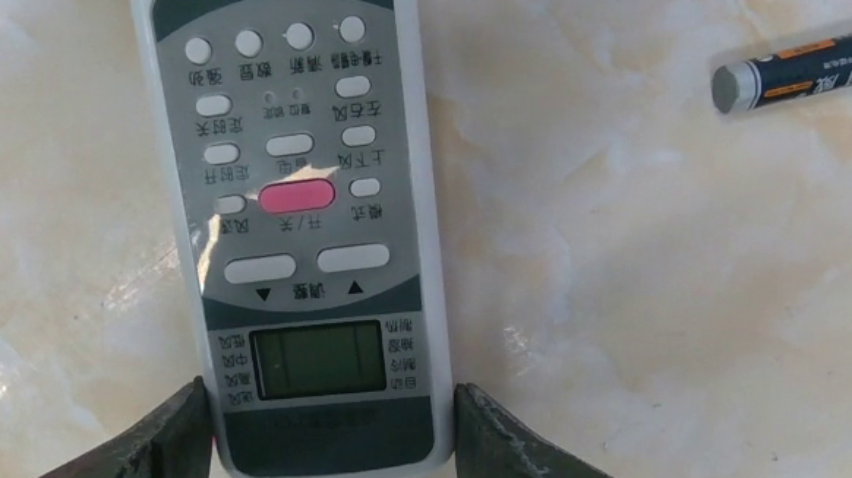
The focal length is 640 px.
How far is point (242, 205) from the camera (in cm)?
12.4
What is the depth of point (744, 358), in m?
0.146
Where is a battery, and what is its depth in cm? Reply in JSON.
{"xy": [832, 65], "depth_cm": 12.1}
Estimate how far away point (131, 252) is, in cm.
14.6
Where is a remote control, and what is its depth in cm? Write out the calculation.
Position in the image: (280, 40)
Edge pixels: (174, 225), (433, 201)
Span in the image = √((433 − 174)² + (225 − 201)²) = 260 px
Real span ≈ 5.2 cm
Depth = focal length × real span ÷ span in the image = 640 × 5.2 ÷ 260 = 12.8 cm
